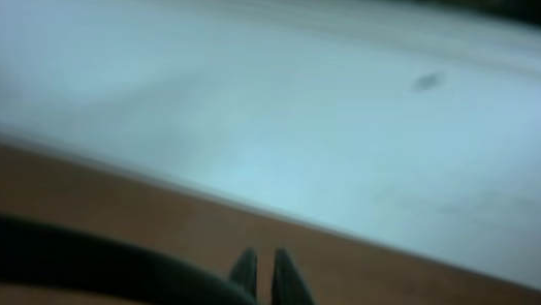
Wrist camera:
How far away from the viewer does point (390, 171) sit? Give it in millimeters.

The camera is 489 mm from point (390, 171).

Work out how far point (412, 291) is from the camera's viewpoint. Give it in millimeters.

It's 557 mm away.

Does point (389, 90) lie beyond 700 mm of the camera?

no

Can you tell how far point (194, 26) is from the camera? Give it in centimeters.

Around 40.8 cm.

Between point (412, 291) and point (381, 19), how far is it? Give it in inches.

~17.2 in

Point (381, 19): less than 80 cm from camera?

yes

